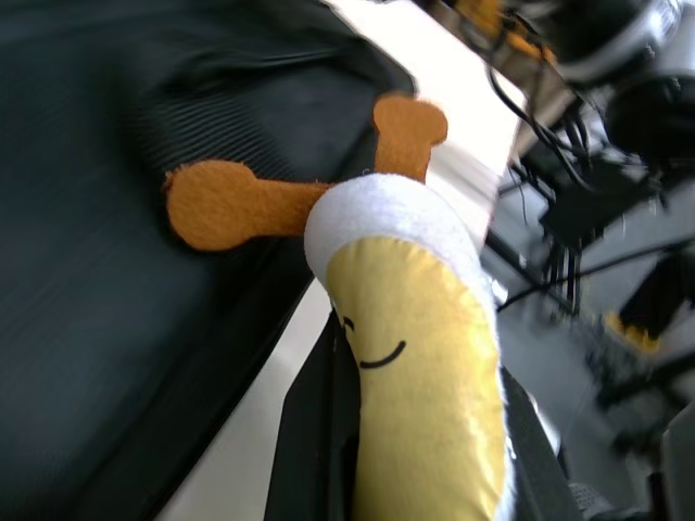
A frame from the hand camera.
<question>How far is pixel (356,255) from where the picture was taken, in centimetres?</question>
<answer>6.9</answer>
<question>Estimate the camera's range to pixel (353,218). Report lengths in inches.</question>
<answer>2.9</answer>
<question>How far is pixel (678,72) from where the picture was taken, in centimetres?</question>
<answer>23.6</answer>
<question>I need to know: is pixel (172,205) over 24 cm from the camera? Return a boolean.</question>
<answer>False</answer>
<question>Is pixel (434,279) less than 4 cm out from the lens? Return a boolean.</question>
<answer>False</answer>
